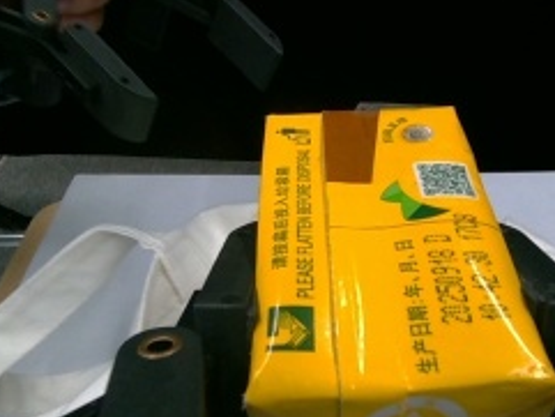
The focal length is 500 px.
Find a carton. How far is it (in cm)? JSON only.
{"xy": [401, 397], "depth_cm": 6.0}
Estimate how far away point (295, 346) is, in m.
0.064
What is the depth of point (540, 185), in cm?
40.0
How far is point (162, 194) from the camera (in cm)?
37.2
